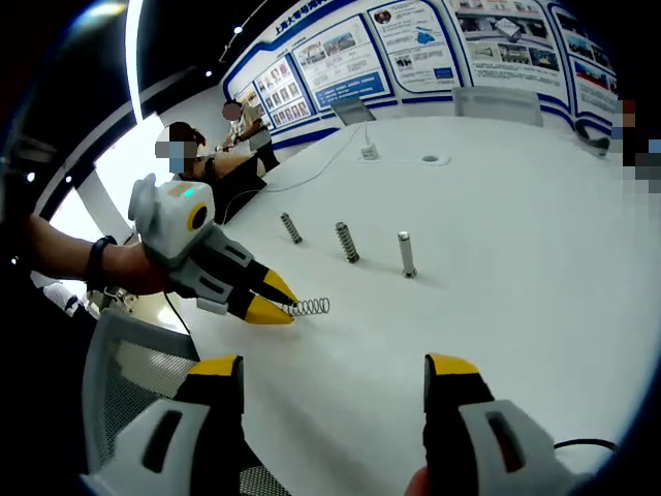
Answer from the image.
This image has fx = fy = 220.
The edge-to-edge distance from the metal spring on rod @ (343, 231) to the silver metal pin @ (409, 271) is 6.7 cm.
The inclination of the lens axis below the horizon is 36°.
